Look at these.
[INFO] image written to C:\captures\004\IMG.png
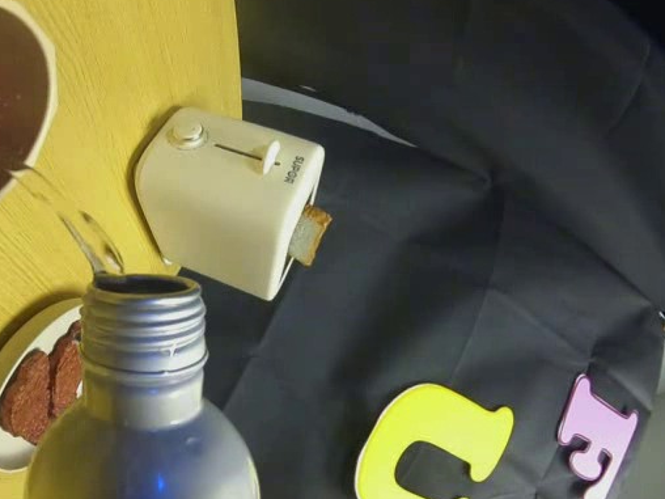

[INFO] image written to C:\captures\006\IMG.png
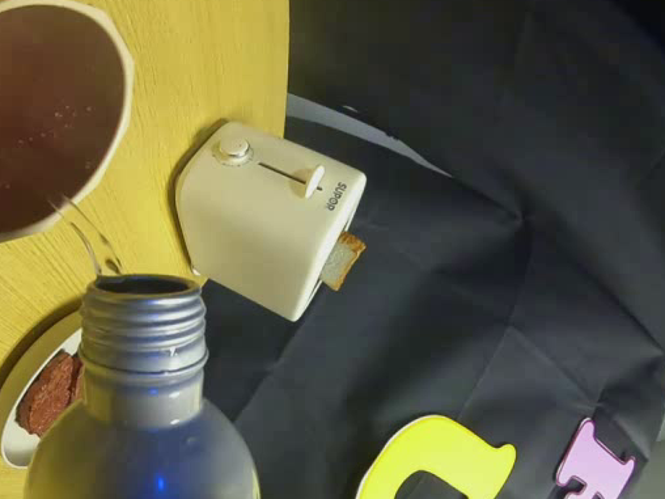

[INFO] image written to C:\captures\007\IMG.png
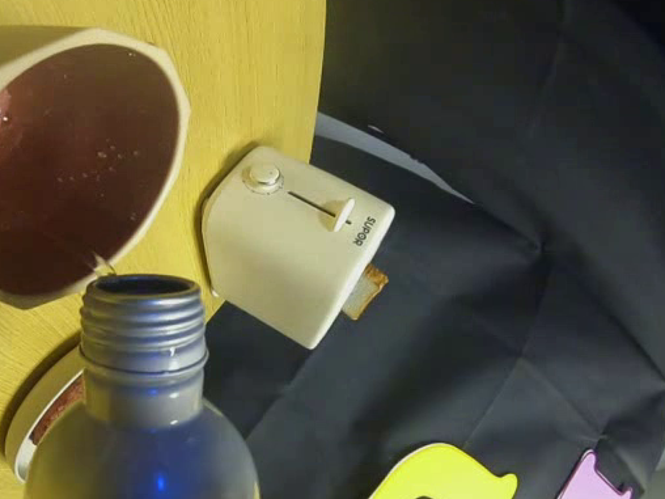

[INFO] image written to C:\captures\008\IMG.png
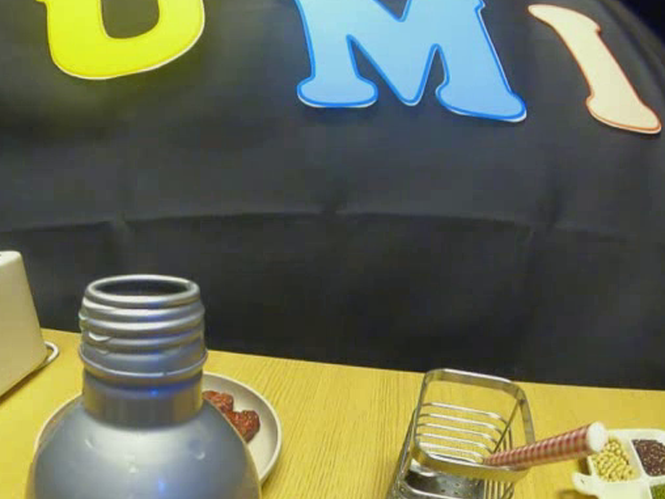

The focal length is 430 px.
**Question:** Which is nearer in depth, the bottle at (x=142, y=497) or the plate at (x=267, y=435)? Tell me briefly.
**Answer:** The bottle, it seems.

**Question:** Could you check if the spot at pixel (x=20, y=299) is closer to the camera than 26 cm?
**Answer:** no

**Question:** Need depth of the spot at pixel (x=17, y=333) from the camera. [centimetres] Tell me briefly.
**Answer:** About 36.5 cm from the camera.

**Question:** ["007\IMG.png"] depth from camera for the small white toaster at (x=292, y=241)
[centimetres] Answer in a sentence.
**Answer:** The camera is 37.9 cm from the small white toaster at (x=292, y=241).

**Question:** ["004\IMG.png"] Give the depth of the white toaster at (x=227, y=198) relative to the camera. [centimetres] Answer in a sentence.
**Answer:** The white toaster at (x=227, y=198) sits about 36.5 cm away.

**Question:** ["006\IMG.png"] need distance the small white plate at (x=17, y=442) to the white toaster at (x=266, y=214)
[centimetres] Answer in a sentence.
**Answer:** They're about 32.6 cm apart.

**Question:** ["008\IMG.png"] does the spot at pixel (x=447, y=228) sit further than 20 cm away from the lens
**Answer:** yes

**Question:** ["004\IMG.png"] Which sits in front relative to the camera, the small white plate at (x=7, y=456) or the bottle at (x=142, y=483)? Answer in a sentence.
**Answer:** It looks like the bottle is nearer.

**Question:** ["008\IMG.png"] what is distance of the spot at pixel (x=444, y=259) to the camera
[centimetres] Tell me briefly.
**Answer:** Estimated at 54.8 cm.

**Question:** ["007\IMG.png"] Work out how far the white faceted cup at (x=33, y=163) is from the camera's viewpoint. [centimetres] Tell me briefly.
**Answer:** Close to 12.8 cm.

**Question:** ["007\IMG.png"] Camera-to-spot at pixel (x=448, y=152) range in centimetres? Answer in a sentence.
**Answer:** I'd estimate 89.6 cm.

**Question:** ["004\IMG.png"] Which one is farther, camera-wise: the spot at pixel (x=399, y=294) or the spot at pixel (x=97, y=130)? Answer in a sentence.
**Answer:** That's the spot at pixel (x=399, y=294).

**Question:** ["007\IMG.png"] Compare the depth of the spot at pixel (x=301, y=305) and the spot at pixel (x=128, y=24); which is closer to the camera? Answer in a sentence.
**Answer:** The nearer one is the spot at pixel (x=128, y=24).

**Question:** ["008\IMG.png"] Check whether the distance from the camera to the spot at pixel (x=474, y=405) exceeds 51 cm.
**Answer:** no

